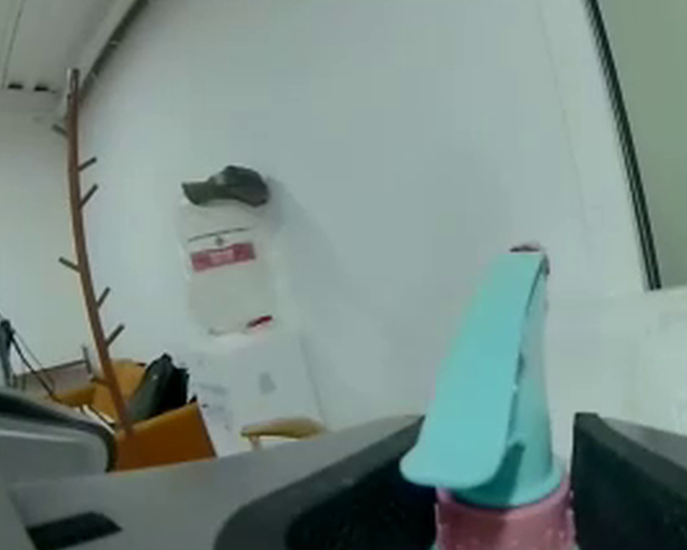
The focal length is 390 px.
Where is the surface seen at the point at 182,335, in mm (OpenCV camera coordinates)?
(-786, 295, 2040)

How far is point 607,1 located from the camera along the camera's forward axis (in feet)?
2.19

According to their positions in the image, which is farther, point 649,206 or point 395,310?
point 395,310

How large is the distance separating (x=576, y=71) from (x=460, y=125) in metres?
0.30

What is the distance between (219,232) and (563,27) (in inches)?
44.09

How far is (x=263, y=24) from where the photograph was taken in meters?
1.35

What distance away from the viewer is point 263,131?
1.39 meters

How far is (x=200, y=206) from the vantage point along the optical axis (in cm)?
127.3

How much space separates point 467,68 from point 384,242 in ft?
1.65

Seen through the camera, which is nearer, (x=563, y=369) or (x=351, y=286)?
(x=563, y=369)

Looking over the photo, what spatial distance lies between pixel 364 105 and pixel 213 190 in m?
0.54

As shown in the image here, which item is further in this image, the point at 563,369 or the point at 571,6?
the point at 571,6

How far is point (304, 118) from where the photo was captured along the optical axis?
4.051ft

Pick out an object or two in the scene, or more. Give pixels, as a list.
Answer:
- coat rack (81, 252)
- pink collar (506, 538)

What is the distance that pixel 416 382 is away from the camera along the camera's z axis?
108.8 centimetres

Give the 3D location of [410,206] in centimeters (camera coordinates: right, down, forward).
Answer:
(16.5, -17.5, 99.9)

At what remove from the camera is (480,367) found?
0.259 ft

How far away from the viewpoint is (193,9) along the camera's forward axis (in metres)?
1.74
